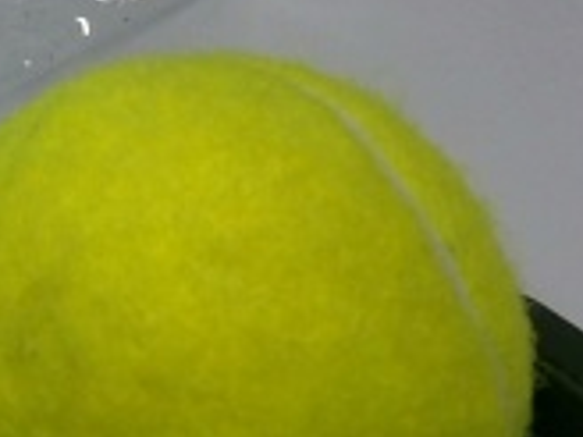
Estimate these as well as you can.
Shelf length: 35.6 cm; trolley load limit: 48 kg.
Question: How far is the surface at (335,136) from where the picture was taken in centimeters?
Answer: Looks like 6.9 centimeters.

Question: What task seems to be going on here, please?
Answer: It looks as though the gripper is picking up or handling a ball, though a single close-up can't confirm which.

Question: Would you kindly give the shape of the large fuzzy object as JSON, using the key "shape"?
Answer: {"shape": "sphere"}

Question: How far into the scene is the spot @ (197,371), counting from the camera in centimeters?
Answer: Roughly 5.9 centimeters from the viewpoint.

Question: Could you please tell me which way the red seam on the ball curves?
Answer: The seam on the ball is actually white or pale grey rather than red, and it curves down along the right side.

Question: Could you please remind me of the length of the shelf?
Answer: The shelf is 35.6 cm long.

